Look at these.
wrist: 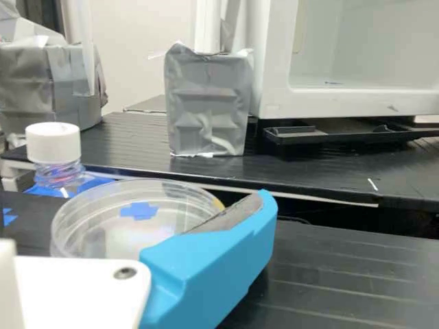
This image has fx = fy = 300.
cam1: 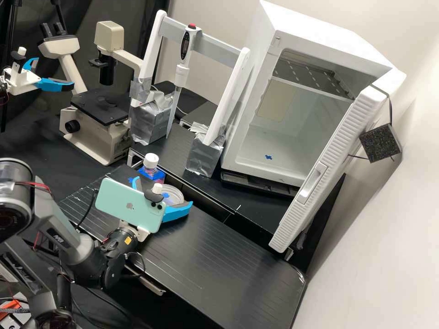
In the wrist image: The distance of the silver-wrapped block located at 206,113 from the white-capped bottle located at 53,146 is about 15 centimeters.
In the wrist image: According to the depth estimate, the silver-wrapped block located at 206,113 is 33 centimeters from the camera.
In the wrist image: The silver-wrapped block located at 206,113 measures 9 centimeters across.
